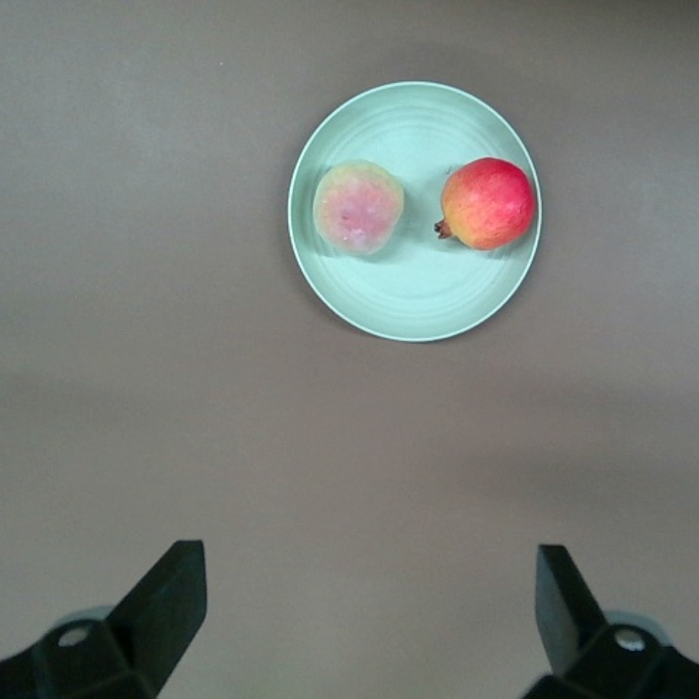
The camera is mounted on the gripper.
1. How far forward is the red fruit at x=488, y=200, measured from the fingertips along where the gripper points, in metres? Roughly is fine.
0.31 metres
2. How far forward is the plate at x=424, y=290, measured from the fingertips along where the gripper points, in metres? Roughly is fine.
0.38 metres
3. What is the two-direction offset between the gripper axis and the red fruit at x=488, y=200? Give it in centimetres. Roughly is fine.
right by 7 centimetres; up by 15 centimetres
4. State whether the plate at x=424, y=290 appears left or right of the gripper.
right
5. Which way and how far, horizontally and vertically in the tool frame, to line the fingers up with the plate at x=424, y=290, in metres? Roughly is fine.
right by 0.03 metres; up by 0.07 metres
